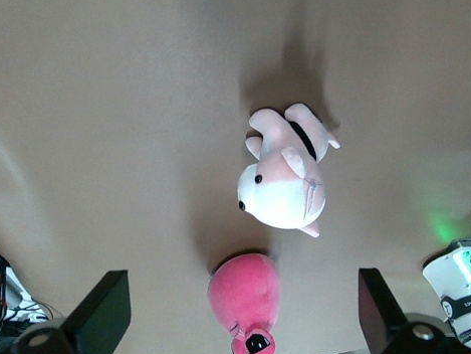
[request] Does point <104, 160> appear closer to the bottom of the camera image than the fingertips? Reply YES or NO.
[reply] NO.
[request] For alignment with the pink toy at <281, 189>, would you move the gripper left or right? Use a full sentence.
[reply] For alignment with the pink toy at <281, 189>, the direction of travel is right.
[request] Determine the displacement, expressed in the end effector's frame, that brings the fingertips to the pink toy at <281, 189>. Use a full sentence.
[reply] Move the gripper 29 mm right, 46 mm down and 312 mm forward.
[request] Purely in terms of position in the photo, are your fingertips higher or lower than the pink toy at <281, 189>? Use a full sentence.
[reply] In the photo, the fingertips appear lower than the pink toy at <281, 189>.
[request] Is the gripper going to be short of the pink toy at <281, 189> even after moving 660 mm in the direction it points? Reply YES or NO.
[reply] NO
